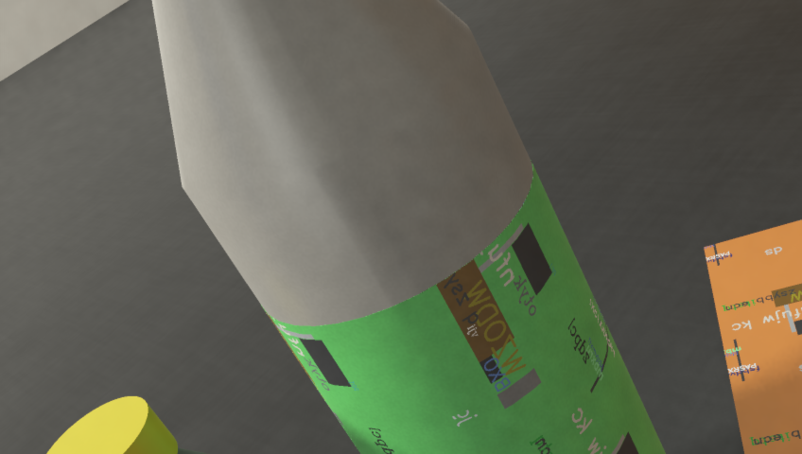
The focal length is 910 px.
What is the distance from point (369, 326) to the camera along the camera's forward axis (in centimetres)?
19.8

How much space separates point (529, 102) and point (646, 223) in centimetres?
21.2

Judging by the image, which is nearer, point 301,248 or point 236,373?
point 301,248

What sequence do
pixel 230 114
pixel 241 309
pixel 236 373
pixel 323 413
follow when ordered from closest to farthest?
pixel 230 114 → pixel 323 413 → pixel 236 373 → pixel 241 309

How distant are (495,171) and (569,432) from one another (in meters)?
0.069

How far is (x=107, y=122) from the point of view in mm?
1252

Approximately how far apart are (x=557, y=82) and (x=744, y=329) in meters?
0.342

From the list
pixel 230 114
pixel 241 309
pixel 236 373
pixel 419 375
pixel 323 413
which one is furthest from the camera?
pixel 241 309

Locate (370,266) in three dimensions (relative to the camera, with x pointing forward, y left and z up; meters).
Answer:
(0.190, 0.006, -0.008)

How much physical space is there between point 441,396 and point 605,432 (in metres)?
0.049

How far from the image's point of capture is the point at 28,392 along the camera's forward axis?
2.052 ft

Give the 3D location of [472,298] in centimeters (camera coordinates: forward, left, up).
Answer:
(19.8, -1.6, -1.6)

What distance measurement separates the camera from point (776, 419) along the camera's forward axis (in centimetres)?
29.7

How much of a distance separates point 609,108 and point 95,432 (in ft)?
1.417

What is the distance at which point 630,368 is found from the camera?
0.372 metres

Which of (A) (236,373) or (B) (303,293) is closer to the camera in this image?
(B) (303,293)

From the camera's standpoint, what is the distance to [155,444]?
0.212 m

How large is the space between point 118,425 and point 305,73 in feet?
0.325

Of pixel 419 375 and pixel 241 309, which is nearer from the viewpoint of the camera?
pixel 419 375

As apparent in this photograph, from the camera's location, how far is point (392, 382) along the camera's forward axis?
206 millimetres

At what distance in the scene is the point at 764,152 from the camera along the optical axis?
1.496 feet

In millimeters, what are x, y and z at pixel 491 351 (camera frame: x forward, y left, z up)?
(204, -20, -28)

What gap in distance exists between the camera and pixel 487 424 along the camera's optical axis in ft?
0.692
